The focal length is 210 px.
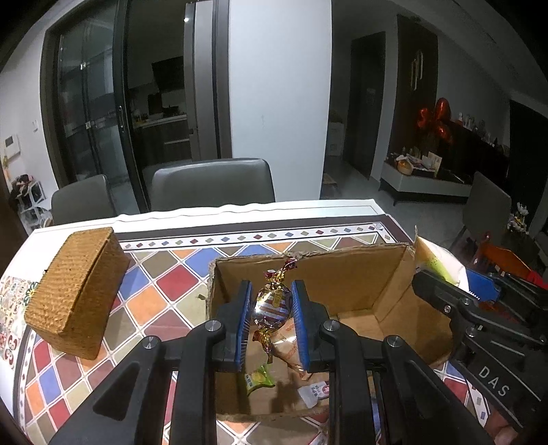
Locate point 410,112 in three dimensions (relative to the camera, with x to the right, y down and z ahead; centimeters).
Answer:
(155.4, -134.6, 168.6)

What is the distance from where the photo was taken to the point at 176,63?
2149 millimetres

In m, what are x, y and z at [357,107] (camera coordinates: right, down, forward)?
(1.289, -1.872, 2.556)

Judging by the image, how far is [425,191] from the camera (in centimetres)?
192.5

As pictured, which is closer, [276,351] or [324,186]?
[276,351]

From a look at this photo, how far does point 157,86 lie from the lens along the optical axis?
240.3cm

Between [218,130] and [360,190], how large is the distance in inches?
70.59

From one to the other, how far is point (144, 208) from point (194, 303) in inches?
56.33

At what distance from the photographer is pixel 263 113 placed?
1.070m

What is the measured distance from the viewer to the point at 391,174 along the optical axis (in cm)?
197.0

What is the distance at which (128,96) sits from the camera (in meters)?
0.956

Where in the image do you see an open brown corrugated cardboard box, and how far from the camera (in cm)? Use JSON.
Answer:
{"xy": [343, 271], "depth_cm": 22.8}

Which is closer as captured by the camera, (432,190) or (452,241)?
(452,241)

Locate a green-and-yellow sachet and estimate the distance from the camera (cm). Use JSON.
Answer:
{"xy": [259, 376], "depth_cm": 21.6}

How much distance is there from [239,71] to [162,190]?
0.843 m

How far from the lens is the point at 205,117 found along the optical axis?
1166 mm

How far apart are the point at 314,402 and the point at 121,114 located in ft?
5.342

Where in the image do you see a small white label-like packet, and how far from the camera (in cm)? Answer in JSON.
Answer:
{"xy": [315, 391], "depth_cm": 19.7}

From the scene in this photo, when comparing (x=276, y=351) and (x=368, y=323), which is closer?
(x=276, y=351)

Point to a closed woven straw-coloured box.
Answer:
(77, 291)

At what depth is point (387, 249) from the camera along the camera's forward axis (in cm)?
21.6
